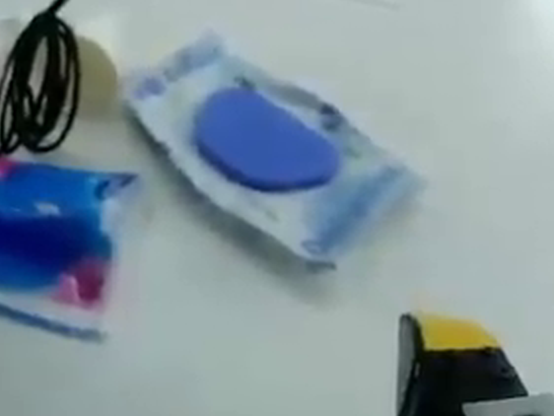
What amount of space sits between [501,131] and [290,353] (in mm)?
265

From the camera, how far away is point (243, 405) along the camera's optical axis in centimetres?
18.3

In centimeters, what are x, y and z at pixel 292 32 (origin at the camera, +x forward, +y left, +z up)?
(39.4, -2.2, 17.3)

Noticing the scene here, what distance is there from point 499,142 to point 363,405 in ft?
0.791

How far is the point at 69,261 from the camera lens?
204 millimetres

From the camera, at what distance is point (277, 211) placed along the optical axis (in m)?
0.243

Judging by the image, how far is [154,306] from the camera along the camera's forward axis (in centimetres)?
20.7

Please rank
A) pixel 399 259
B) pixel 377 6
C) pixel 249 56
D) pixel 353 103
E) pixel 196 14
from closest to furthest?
pixel 399 259, pixel 353 103, pixel 249 56, pixel 196 14, pixel 377 6

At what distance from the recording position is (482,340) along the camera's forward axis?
0.322ft

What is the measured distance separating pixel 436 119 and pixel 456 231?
0.111 metres

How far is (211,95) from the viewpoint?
0.303 metres

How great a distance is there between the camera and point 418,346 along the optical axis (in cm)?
9.9

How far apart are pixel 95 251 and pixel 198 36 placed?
0.257 metres

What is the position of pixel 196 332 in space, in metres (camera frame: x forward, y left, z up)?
(0.202, 0.038, -0.063)

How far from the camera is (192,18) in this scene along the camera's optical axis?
399 mm

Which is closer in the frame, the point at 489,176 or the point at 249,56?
the point at 489,176

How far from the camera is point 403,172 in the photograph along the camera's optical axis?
0.253 metres

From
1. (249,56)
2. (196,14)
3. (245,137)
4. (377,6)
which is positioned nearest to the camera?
(245,137)

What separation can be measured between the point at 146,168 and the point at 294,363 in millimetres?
157

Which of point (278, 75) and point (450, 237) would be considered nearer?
point (450, 237)

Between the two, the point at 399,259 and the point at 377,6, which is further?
the point at 377,6

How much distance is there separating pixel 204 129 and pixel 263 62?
0.383ft

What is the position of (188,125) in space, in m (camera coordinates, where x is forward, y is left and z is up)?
(0.285, 0.062, 0.058)
